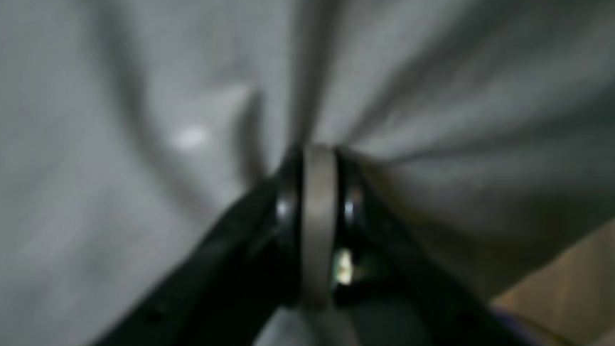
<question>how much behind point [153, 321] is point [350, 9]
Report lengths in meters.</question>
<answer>Roughly 0.062 m</answer>
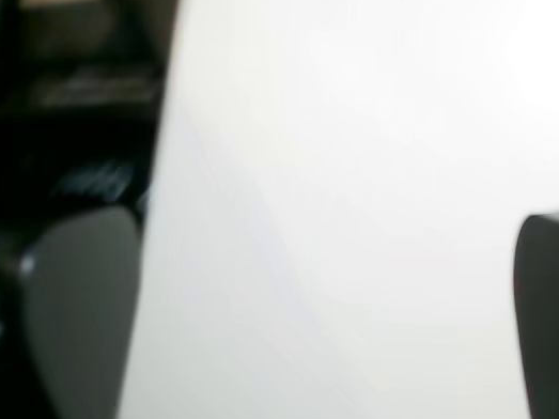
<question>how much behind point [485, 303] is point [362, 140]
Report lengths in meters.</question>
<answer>Roughly 0.045 m</answer>
